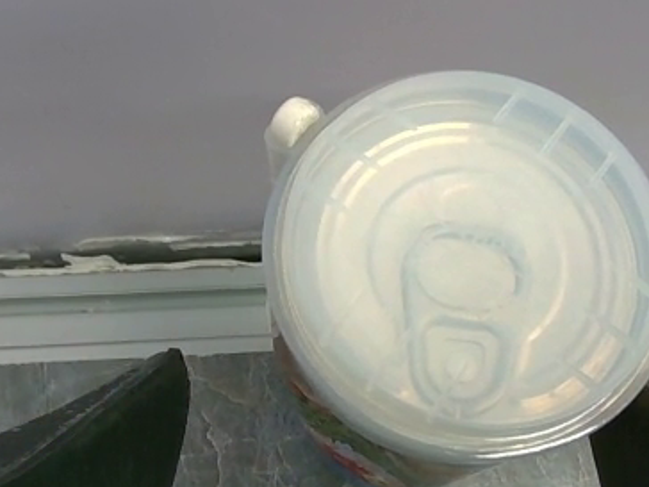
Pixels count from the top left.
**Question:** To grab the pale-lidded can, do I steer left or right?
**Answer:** Right

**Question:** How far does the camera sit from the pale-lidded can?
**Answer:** Approximately 0.107 m

